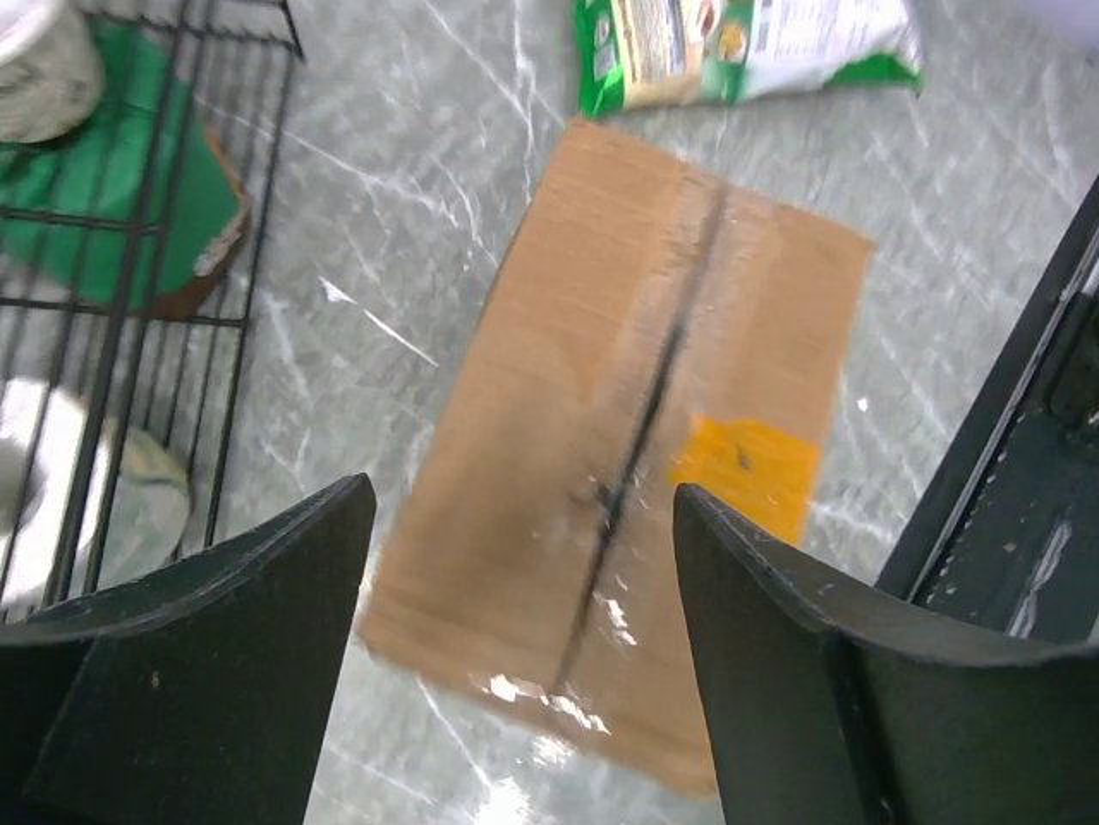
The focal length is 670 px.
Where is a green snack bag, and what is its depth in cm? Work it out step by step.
Position in the image: (649, 52)
Edge pixels: (582, 58), (921, 58)
Size in the image = 921 - 582 = 339 px
Actual size ~ 25.0 cm
Distance = focal length * actual size / size in the image = 670 * 25.0 / 339 = 49.4 cm
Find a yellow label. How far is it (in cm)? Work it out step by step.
Position in the image: (752, 464)
Edge pixels: (690, 438), (808, 497)
Size in the image = sqrt((808 - 690)**2 + (497 - 438)**2) = 132 px
Actual size ~ 5.6 cm
Distance = focal length * actual size / size in the image = 670 * 5.6 / 132 = 28.4 cm
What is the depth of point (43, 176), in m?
0.30
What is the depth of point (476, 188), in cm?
48.6
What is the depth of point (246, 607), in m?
0.09
